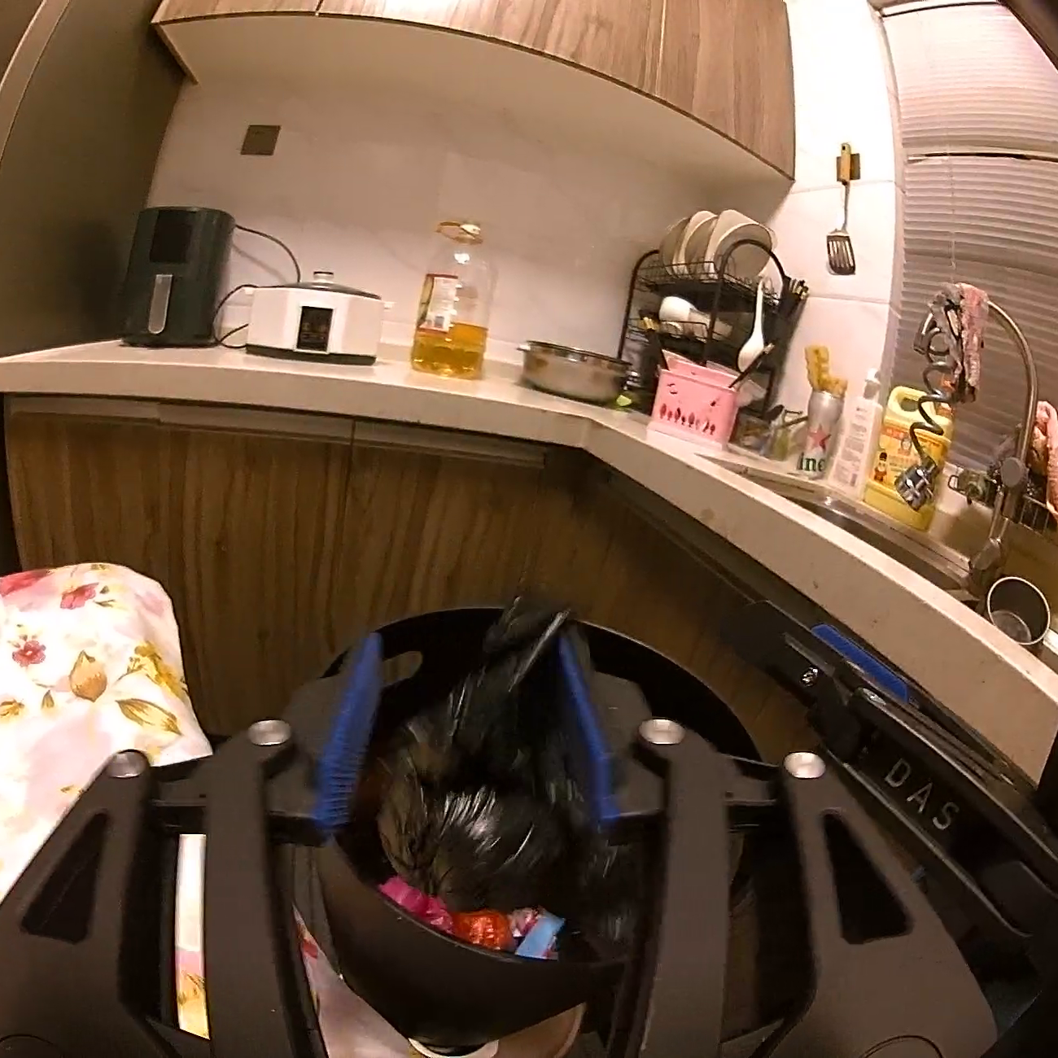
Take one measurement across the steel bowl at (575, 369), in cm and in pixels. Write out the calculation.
Actual size: about 23.6 cm
Opposite edges: (523, 362), (623, 385)
Apparent size = sqrt((623 - 523)^2 + (385 - 362)^2) = 103 px
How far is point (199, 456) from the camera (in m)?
0.638
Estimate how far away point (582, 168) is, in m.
1.073
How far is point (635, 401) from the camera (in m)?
1.177
